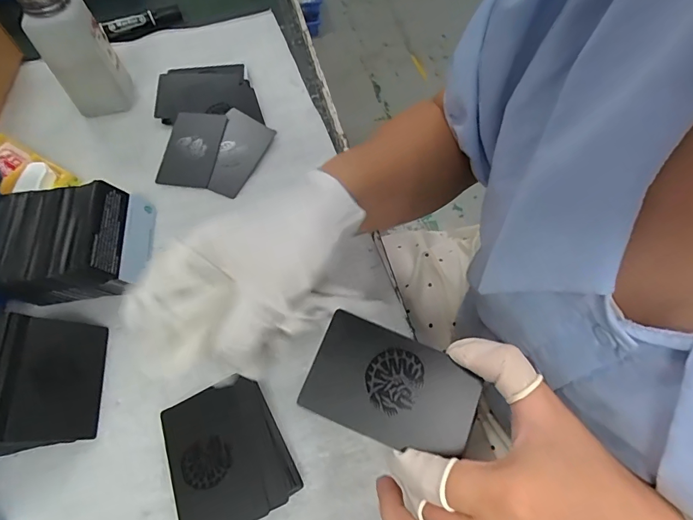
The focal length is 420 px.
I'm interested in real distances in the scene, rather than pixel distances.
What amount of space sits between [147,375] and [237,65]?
342 mm

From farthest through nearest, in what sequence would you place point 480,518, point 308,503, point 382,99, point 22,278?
point 382,99, point 22,278, point 308,503, point 480,518

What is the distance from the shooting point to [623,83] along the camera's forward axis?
18.7 centimetres

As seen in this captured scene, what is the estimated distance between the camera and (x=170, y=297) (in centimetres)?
20.1

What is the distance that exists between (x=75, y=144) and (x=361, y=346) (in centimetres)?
39.1

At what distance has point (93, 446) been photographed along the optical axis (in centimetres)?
29.8

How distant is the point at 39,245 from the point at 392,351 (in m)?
0.289

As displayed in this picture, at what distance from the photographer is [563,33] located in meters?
0.218

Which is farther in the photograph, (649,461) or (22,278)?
(22,278)

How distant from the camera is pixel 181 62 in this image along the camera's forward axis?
0.471 metres

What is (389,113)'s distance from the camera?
1517 millimetres

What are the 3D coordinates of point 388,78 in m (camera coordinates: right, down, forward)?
(0.155, -0.674, 1.577)

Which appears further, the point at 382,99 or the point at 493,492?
the point at 382,99

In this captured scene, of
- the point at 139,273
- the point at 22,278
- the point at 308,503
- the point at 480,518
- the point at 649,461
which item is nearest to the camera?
the point at 480,518

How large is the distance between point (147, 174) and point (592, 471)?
420 millimetres

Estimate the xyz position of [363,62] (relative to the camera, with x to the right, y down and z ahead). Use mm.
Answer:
(67, -761, 1632)

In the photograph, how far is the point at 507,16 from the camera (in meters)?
0.233

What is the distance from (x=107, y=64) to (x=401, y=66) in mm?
1414

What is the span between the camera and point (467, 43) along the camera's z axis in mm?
295

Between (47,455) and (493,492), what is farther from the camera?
(47,455)

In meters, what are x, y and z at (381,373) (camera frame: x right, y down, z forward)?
(0.018, 0.059, 0.218)

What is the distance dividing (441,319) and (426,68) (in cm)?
142.2

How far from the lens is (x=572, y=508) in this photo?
17.3cm
